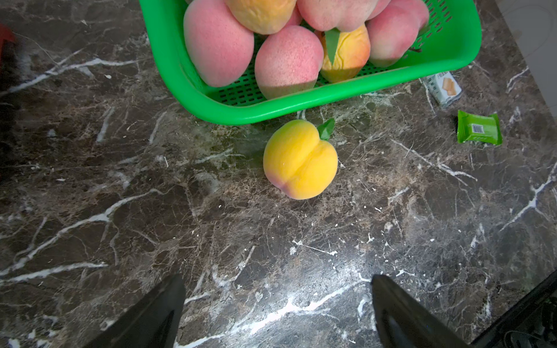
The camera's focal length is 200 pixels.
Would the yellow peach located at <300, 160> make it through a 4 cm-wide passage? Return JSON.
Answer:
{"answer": false}
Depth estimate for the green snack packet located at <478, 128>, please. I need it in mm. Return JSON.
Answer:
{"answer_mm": 328}
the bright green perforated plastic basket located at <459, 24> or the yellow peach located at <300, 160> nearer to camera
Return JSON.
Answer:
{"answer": "yellow peach"}
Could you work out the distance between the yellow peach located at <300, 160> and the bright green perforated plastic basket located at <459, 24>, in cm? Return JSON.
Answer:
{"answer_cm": 26.6}
